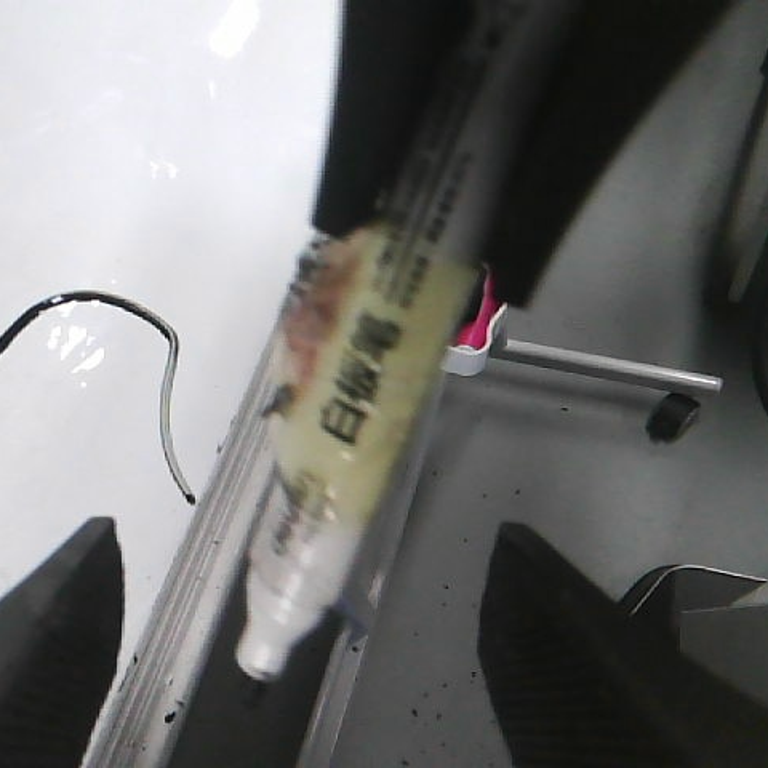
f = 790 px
> Quick one: lateral offset from the jaws to the whiteboard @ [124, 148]?
54 millimeters left.
> The marker: how do the jaws need to move on all three axes to get there?
10 millimeters right, 40 millimeters up, 7 millimeters forward.
> Where is the whiteboard vertically relative to where my hand is pointing, in the wrist camera image?
45 millimeters up.
